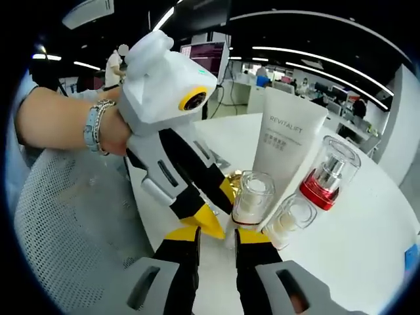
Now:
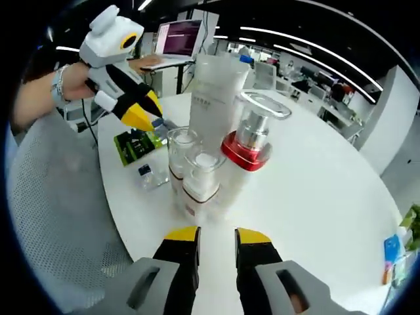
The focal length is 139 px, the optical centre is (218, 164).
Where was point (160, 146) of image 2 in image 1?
hidden
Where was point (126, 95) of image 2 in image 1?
moved
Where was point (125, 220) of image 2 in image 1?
hidden
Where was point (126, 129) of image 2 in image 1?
hidden
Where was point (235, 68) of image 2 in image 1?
[311, 110]
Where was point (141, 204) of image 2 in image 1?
hidden
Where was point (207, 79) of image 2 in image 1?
[282, 119]
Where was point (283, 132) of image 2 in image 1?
[314, 156]
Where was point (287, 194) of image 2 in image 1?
[326, 219]
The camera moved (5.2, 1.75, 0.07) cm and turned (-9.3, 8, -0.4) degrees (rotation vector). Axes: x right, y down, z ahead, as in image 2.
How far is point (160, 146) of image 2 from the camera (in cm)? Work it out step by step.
In image 1: hidden, so can't triangulate
Estimated depth ≈ 27.4 cm
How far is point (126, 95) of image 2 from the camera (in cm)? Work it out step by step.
In image 1: it moved, so can't triangulate
Estimated depth ≈ 13.5 cm
